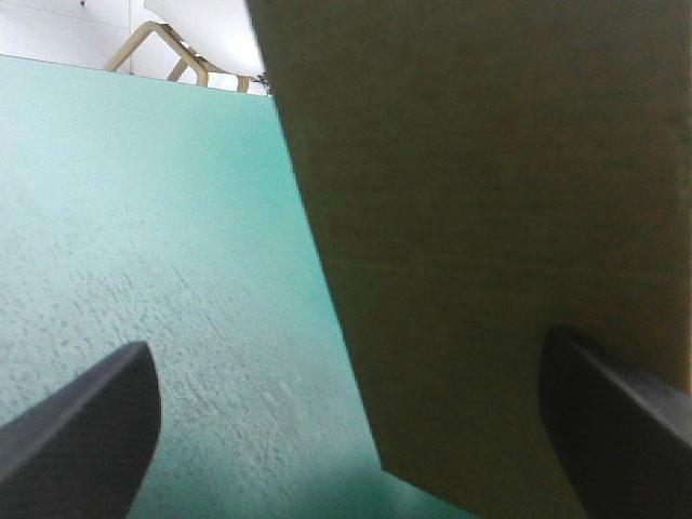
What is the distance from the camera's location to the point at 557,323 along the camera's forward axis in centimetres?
12.3

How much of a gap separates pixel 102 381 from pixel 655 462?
9.1 cm

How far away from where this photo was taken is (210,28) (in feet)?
5.904

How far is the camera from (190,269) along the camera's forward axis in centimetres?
43.9

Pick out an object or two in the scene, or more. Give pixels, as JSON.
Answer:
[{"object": "box", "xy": [488, 216]}, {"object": "teal-green cover", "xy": [130, 216]}]

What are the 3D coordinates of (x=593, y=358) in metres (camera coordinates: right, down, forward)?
(0.046, 0.023, 0.099)

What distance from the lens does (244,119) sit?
2.485 ft

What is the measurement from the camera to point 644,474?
82 mm

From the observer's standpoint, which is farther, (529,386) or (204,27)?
(204,27)

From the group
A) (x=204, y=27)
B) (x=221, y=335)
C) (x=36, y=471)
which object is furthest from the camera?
(x=204, y=27)

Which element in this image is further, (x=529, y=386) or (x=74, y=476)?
(x=529, y=386)

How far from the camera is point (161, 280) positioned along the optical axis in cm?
41.0

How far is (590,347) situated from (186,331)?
31.6cm

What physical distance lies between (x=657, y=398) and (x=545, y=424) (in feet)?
0.116

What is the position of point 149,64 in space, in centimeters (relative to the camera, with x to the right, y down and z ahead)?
(-91.4, -80.4, 256.7)

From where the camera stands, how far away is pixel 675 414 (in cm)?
8.1

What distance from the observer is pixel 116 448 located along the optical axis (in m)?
0.100
